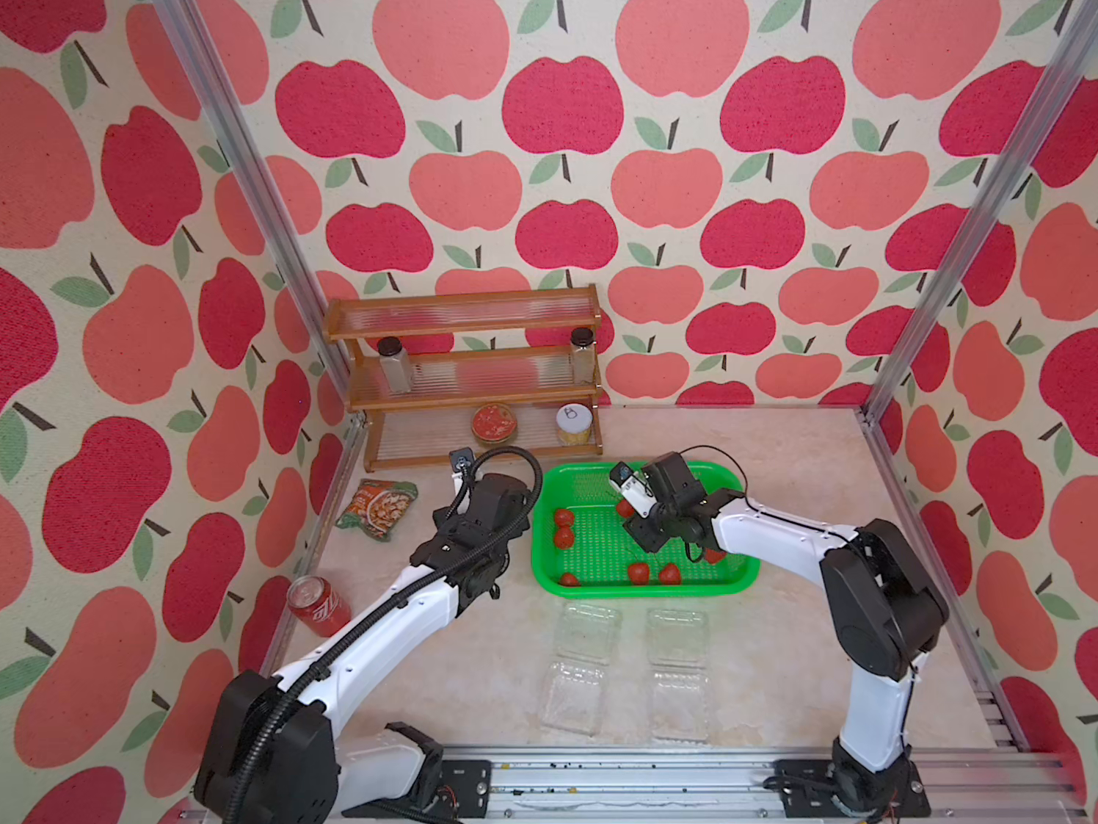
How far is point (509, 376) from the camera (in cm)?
119.5
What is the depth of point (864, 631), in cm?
51.0
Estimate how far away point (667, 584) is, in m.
0.929
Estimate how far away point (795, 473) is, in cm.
112.7
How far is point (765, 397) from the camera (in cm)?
125.2
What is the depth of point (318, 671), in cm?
44.9
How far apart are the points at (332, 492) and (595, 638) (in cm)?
65.4
